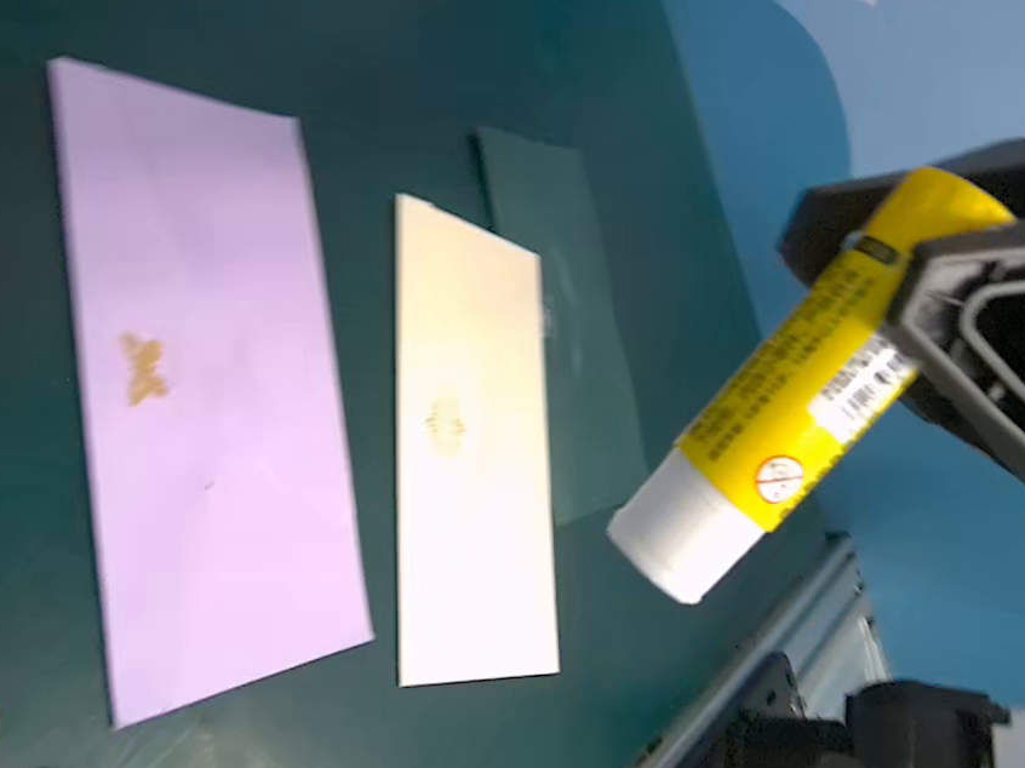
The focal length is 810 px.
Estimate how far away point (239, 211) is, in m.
0.337
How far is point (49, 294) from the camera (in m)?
0.275
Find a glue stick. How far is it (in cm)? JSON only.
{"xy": [824, 376], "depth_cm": 15.6}
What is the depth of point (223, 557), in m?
0.297
